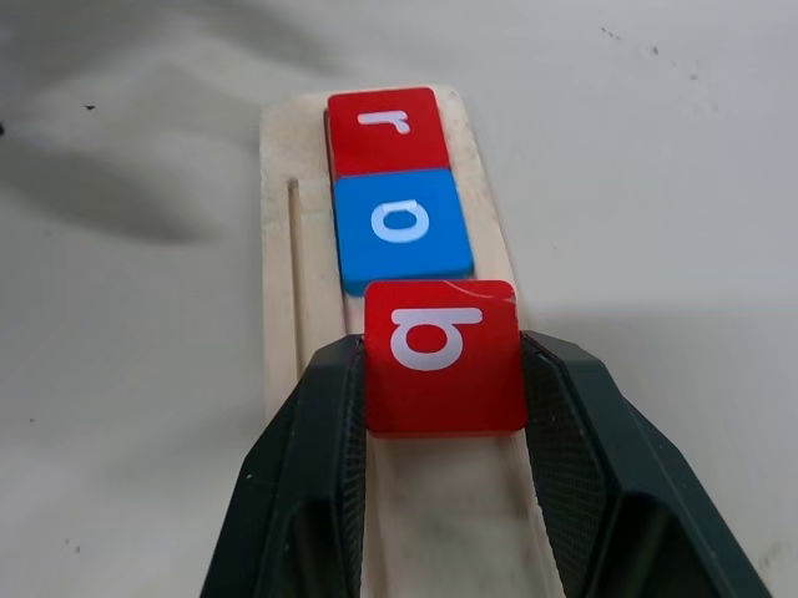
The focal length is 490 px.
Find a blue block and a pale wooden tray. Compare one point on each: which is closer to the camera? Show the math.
Blue block: pixel (400, 223), depth ~ 12.2 cm
Pale wooden tray: pixel (455, 528), depth ~ 9.8 cm
Depths: 9.8 < 12.2
Closer to the camera: pale wooden tray
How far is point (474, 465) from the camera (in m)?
0.104
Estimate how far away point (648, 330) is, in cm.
11.8
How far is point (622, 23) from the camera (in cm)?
17.6
